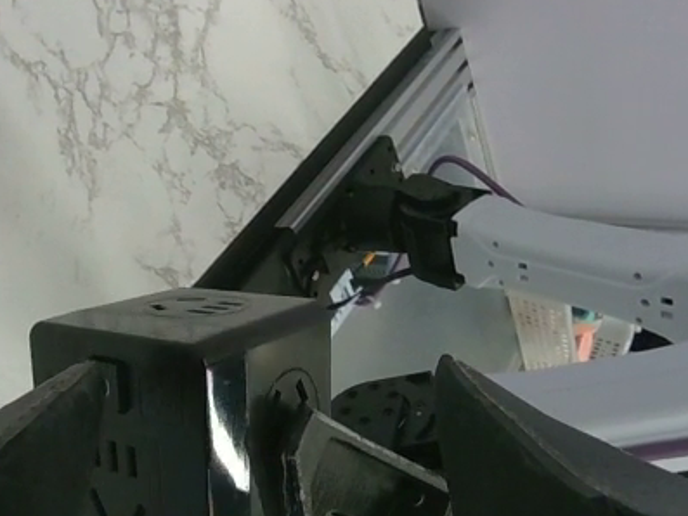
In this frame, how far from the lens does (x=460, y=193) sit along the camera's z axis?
0.587 metres

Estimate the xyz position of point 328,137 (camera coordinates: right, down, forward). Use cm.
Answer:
(-1.6, -11.4, 65.0)

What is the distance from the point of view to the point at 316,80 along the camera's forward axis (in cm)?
62.4

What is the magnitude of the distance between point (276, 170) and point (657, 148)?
1.580 feet

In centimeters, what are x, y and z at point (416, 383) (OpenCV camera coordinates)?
(3.9, 6.9, 37.8)

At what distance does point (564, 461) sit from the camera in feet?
0.296

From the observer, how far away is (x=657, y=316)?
1.471 ft

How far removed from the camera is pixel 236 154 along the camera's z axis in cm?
54.8

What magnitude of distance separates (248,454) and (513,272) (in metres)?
0.401

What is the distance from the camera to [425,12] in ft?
2.766

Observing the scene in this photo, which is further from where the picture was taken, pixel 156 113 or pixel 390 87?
pixel 390 87

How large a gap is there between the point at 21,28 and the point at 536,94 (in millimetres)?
628

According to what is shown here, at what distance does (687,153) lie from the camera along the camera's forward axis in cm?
81.2

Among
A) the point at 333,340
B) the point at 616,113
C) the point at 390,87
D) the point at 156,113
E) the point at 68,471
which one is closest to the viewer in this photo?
the point at 68,471

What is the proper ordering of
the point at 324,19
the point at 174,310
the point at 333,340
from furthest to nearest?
the point at 333,340, the point at 324,19, the point at 174,310

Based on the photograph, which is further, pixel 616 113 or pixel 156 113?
pixel 616 113

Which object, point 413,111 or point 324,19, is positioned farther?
point 413,111

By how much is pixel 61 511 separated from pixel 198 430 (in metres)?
0.037

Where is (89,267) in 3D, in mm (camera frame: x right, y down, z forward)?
(-171, 6, 441)

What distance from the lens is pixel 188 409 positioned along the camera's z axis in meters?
0.146

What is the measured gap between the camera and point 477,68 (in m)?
0.866

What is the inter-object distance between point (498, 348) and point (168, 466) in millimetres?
926
